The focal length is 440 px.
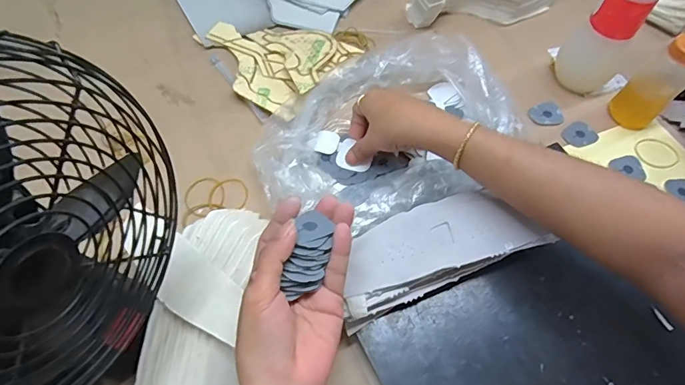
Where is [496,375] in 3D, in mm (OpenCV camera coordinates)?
(129, 153, 370)

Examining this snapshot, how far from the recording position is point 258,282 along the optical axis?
11.54 inches

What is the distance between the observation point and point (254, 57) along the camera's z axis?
22.49 inches

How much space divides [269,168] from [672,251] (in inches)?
13.51

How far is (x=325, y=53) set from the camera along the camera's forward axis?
0.564 metres

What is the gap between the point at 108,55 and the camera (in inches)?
22.32

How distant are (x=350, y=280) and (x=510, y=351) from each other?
153 mm

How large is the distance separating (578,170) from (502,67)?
0.322 meters

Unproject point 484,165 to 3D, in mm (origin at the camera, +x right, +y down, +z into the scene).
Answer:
(119, -23, 369)

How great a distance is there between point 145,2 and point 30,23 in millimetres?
149

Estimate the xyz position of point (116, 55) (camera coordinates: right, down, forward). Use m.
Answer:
(-0.290, -0.176, 0.568)

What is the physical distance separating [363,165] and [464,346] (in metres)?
0.211

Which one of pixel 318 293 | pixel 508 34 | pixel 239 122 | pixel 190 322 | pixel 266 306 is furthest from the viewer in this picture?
pixel 508 34

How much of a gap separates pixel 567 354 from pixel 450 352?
102mm

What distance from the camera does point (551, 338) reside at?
0.389 meters

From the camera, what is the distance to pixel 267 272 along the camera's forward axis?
29.6cm

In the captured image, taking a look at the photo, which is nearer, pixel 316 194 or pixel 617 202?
pixel 617 202

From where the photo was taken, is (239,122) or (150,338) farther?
(239,122)

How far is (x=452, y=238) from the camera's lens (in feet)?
1.291

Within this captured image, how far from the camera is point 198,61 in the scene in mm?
572

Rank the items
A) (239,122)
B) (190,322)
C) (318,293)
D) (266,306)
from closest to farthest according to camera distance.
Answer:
1. (266,306)
2. (318,293)
3. (190,322)
4. (239,122)

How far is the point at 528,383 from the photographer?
0.368 m

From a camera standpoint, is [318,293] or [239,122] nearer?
[318,293]
